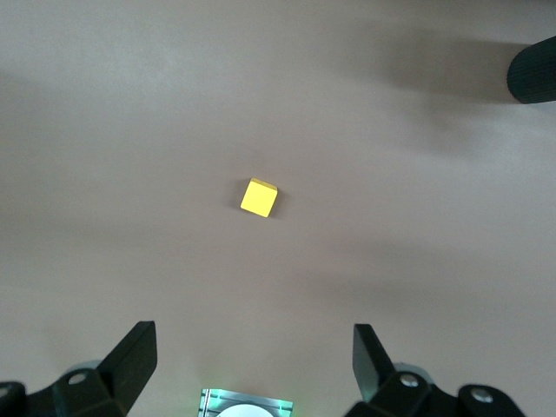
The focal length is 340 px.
1. How far from the tips of my gripper is the yellow block @ [259, 197]?
41.4cm
